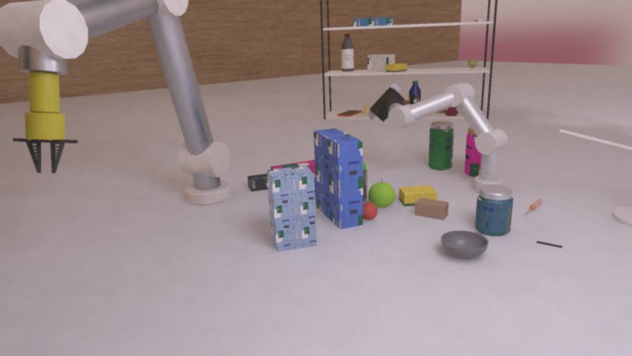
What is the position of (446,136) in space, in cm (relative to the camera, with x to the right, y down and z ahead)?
(40.6, -12.8, 142.8)

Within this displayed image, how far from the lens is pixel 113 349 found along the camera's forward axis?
674 millimetres

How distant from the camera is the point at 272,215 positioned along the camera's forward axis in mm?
959

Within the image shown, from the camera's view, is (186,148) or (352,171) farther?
(186,148)

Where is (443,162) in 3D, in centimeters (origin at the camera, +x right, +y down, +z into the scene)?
(40.2, -4.8, 145.2)

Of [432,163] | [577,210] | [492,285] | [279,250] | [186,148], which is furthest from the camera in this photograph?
[432,163]

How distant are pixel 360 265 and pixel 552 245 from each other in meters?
0.398

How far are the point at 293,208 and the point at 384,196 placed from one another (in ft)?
0.966

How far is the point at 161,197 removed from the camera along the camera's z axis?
131.7 cm

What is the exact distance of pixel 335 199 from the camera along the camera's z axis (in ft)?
3.466

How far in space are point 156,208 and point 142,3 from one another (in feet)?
1.734

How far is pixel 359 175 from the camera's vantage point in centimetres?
103.5

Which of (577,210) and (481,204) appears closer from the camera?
(481,204)

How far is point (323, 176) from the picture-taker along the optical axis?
1.114 meters

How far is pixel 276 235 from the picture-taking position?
3.112 ft

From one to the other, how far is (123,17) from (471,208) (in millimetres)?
896

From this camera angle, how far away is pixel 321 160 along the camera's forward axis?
111.3 centimetres
